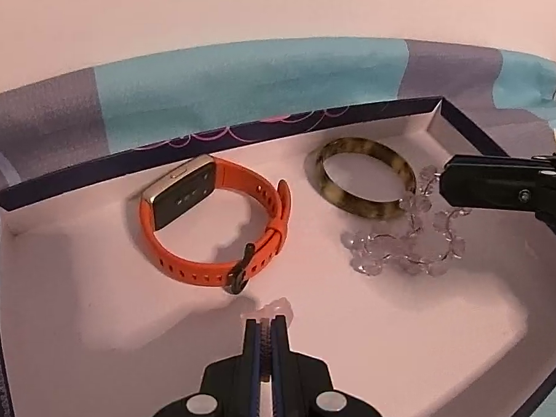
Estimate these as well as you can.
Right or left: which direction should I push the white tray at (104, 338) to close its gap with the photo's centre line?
right

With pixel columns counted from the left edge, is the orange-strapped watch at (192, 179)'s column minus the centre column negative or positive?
negative

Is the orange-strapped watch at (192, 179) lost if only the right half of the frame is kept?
yes

